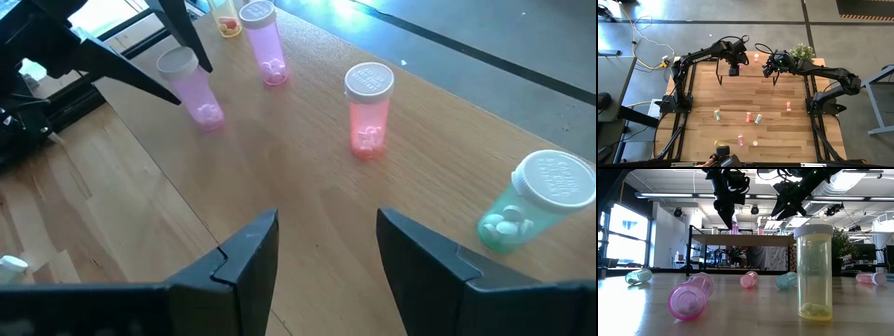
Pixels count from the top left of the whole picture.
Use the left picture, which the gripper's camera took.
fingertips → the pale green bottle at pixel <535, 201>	80 millimetres
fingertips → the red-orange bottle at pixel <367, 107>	80 millimetres
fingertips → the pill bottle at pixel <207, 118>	164 millimetres
